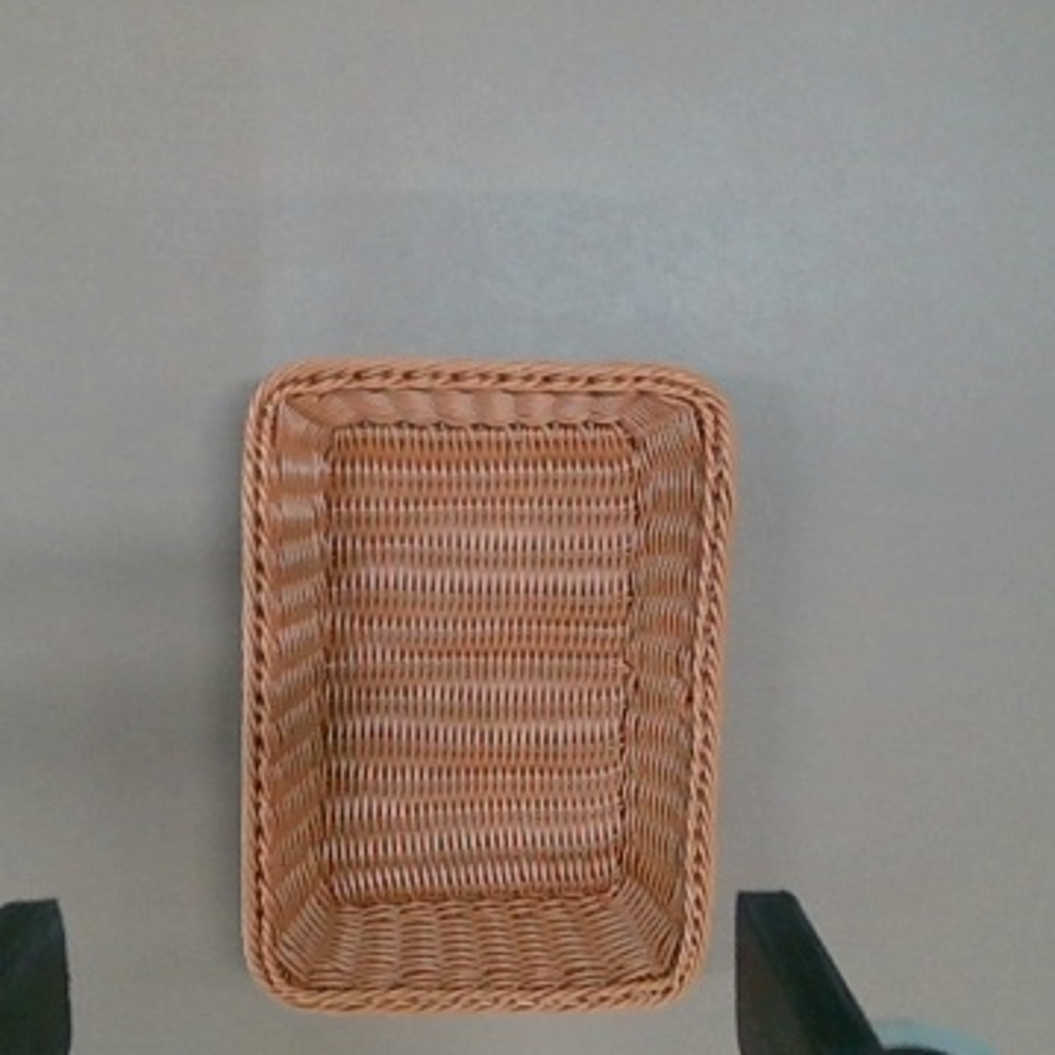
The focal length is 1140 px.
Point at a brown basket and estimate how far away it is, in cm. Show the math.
Pixel: (486, 542)
Edges: (487, 365), (487, 1009)
Span in pixels = 1009 - 365 = 644 px
True span ~ 33.5 cm
Distance from the camera = focal length * true span / span in pixels = 1140 * 33.5 / 644 = 59.3 cm
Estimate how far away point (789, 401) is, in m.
0.628
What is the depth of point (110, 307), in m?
0.609
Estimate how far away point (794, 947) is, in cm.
12.9
